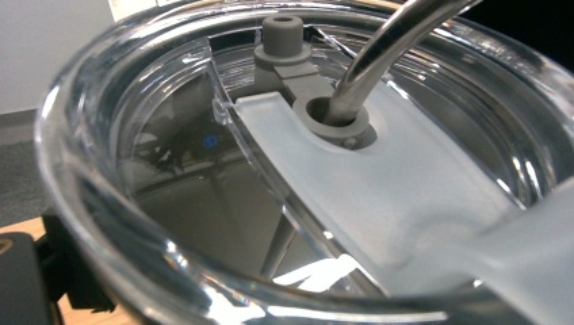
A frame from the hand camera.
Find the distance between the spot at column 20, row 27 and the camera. 46.2 in.
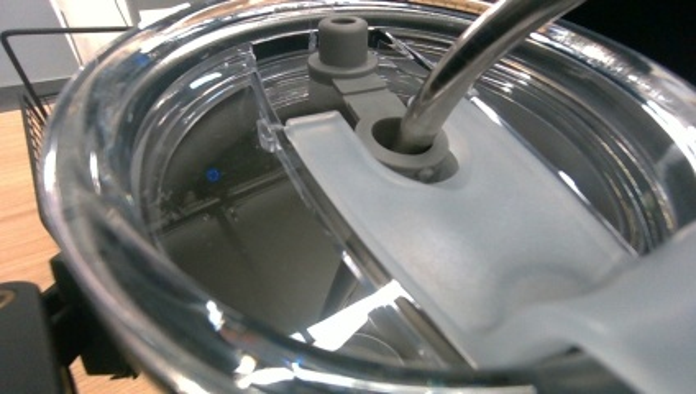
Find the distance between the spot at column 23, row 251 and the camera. 10.3 in.
